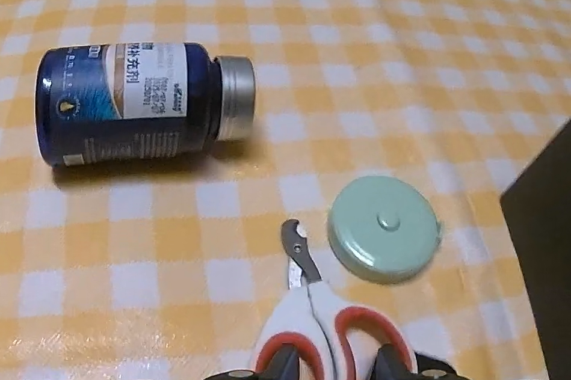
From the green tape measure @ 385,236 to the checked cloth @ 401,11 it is 20.0 centimeters.
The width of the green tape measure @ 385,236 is 5.1 centimeters.
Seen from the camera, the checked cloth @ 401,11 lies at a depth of 29.6 centimeters.
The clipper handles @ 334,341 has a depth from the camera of 16.6 centimeters.
